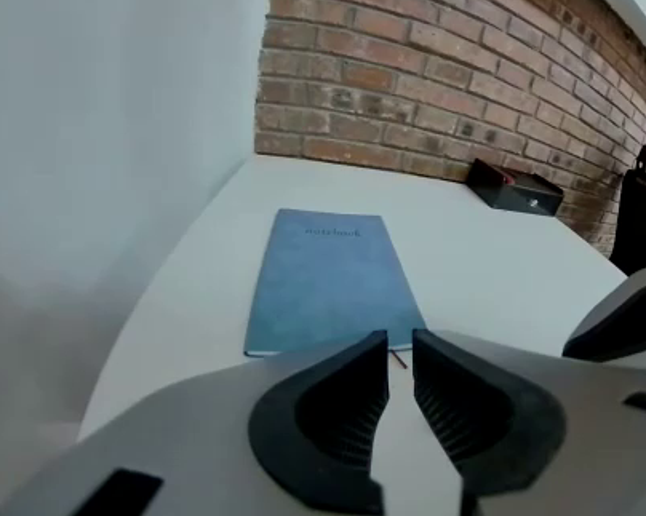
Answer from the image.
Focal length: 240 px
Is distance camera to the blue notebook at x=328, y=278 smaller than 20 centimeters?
No

